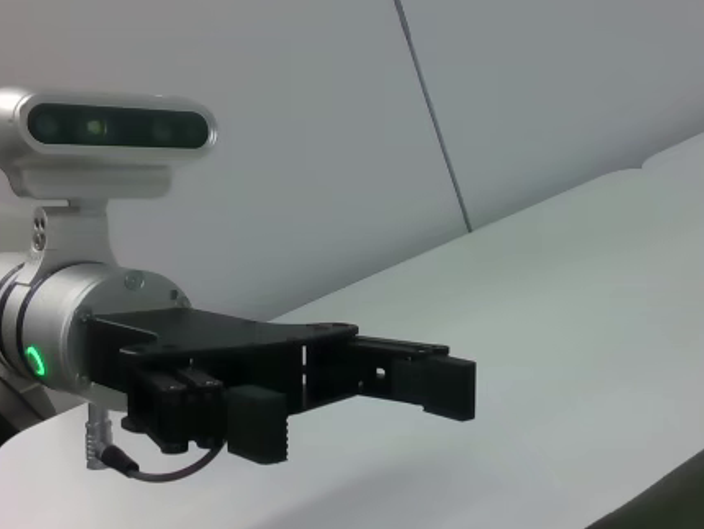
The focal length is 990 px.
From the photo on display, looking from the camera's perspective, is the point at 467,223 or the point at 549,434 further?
the point at 467,223

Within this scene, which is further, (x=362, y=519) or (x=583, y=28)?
(x=583, y=28)

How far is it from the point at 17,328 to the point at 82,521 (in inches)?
10.36

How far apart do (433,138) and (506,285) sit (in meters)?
0.189

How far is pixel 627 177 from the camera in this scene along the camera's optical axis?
90.4 cm

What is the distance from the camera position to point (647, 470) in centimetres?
48.3

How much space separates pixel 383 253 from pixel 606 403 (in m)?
0.401

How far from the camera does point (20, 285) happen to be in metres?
0.441

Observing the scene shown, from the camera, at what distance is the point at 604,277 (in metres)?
0.717

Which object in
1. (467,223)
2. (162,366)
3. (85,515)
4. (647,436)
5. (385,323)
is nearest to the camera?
(162,366)

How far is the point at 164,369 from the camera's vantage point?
0.356 meters

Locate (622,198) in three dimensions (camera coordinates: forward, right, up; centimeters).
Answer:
(85.2, 23.5, 5.7)

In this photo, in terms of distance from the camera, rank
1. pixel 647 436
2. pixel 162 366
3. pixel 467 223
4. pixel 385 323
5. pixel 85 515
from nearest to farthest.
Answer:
pixel 162 366
pixel 647 436
pixel 85 515
pixel 385 323
pixel 467 223

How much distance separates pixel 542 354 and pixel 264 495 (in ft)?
0.647

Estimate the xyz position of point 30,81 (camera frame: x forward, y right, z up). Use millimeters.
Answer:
(801, -254, 145)

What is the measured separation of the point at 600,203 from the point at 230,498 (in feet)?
1.424

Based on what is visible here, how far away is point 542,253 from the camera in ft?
2.654

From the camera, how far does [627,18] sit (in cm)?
91.2

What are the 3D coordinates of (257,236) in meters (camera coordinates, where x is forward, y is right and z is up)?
(0.891, -0.084, 0.025)

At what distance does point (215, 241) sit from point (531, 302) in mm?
301

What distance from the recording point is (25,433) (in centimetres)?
83.0

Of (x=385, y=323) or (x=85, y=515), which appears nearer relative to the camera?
(x=85, y=515)

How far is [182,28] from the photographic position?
0.814m
